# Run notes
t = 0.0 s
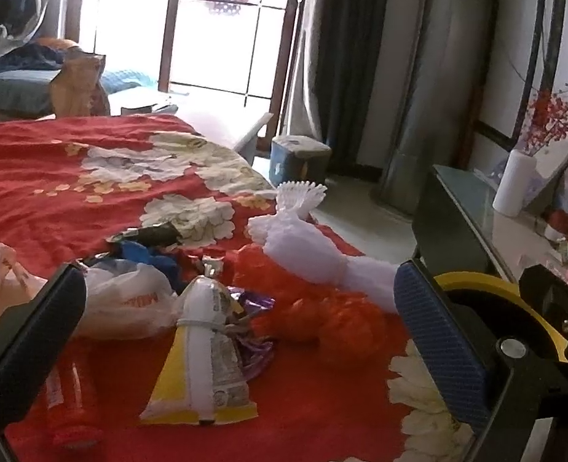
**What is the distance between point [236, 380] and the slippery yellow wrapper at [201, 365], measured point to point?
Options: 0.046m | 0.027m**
0.027m

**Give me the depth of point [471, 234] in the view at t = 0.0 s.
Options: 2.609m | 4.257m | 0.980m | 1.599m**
0.980m

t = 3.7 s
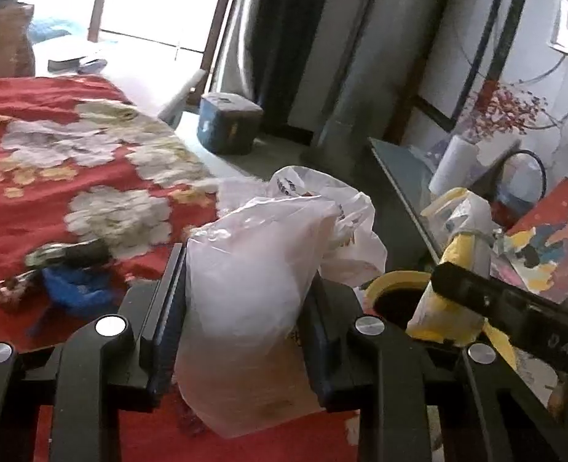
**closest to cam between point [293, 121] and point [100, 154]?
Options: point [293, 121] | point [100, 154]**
point [100, 154]

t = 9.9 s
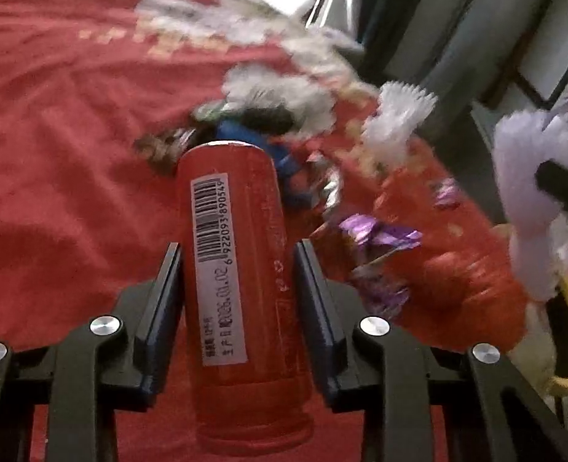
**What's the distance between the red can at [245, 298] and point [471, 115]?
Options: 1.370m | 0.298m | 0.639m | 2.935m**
1.370m

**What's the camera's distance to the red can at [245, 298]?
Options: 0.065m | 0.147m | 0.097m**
0.097m

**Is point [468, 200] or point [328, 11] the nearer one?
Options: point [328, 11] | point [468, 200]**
point [468, 200]

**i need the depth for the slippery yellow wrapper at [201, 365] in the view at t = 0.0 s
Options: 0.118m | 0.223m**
0.223m

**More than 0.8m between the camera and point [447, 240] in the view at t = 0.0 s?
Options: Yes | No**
Yes

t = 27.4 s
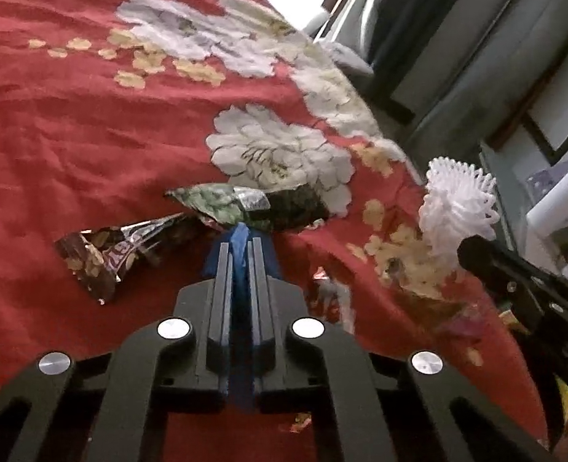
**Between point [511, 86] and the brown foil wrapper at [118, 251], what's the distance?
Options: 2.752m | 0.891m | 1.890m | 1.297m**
1.890m

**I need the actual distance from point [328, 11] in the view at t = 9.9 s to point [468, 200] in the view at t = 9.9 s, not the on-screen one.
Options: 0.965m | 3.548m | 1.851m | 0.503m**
1.851m

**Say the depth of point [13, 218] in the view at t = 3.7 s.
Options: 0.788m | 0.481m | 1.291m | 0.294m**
0.294m

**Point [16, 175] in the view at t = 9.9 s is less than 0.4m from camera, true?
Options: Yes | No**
Yes

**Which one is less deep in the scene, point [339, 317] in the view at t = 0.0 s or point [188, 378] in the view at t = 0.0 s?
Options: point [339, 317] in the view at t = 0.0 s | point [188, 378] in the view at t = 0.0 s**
point [188, 378] in the view at t = 0.0 s

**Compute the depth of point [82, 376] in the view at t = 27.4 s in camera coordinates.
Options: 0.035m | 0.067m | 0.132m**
0.067m

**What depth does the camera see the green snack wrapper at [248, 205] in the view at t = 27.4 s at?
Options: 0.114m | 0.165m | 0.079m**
0.165m

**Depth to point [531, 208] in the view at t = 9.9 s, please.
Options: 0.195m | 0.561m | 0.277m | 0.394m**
0.195m

